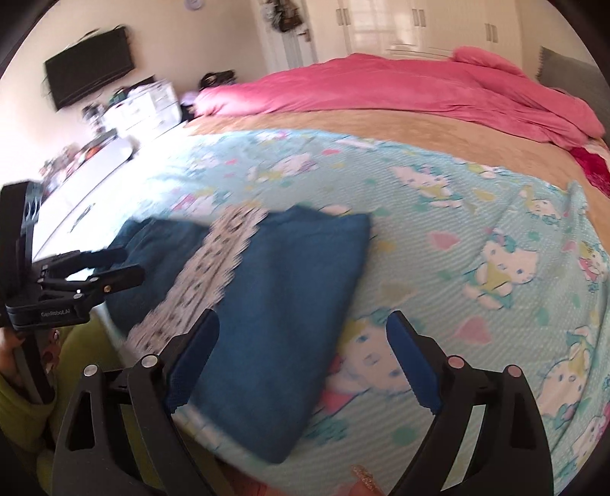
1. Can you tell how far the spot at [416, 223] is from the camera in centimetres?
25.1 centimeters
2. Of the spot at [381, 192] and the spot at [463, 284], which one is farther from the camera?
The spot at [381, 192]
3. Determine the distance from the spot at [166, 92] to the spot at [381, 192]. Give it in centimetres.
187.6 centimeters
